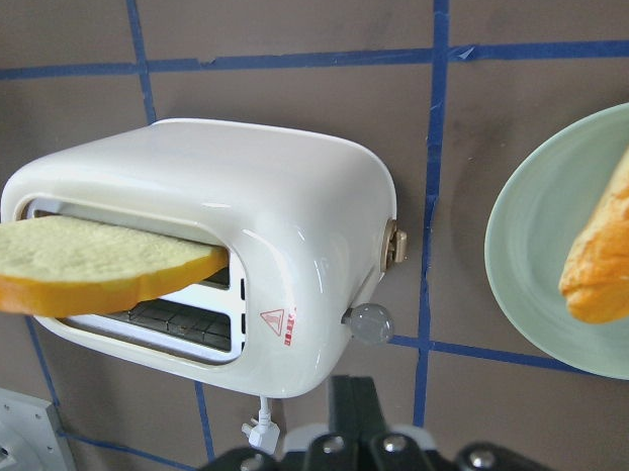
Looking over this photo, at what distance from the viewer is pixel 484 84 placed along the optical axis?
1.041ft

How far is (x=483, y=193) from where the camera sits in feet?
1.134

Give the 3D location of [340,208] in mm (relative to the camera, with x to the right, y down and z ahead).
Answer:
(14, -15, 262)

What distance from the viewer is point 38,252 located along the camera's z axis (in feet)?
0.686

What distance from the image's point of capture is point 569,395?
1.260 feet

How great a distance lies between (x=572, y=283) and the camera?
1.041ft

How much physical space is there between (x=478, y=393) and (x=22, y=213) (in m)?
0.380

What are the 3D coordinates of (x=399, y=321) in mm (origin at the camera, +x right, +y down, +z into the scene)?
(75, 76, 412)

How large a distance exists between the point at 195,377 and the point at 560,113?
0.290 metres

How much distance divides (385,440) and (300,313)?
12.7cm

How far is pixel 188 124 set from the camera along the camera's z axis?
37.5 centimetres

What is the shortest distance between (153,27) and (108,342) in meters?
0.253

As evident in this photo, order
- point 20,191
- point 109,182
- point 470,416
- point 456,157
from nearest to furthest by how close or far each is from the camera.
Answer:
point 109,182
point 20,191
point 456,157
point 470,416

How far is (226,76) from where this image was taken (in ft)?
1.240

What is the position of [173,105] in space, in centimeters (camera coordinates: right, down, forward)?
(-12.2, -11.2, 40.4)

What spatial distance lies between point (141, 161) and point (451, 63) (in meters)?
0.214

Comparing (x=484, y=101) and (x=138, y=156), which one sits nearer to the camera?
(x=138, y=156)

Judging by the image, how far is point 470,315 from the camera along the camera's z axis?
1.268 feet

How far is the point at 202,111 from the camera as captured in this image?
0.397 metres

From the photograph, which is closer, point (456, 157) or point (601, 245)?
point (601, 245)

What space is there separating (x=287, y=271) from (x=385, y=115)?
0.171 metres

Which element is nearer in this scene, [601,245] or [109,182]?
[109,182]

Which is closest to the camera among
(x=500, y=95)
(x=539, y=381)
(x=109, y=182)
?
(x=109, y=182)
